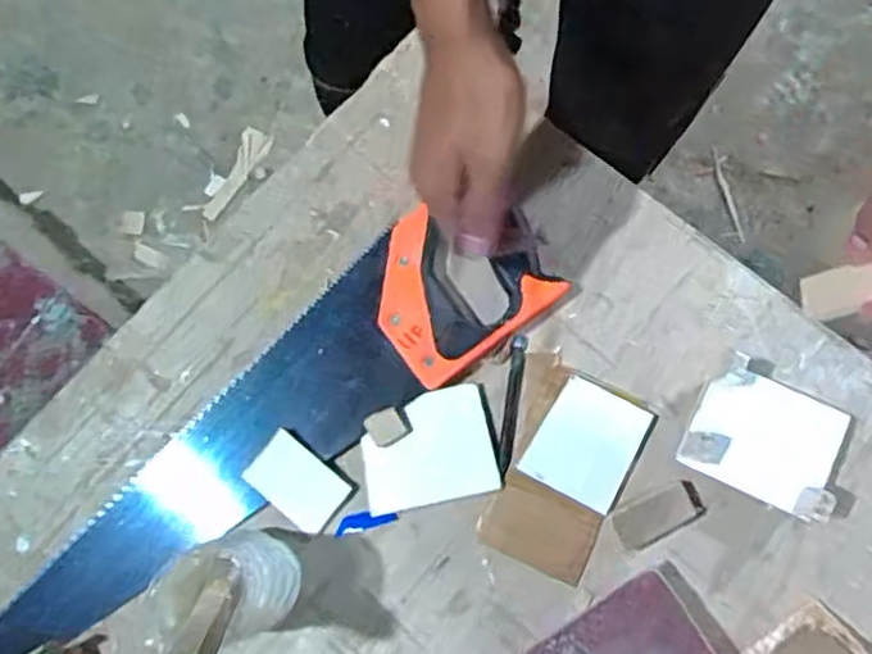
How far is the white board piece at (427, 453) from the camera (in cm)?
51.1
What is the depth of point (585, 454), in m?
0.494
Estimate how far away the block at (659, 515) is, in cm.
48.5
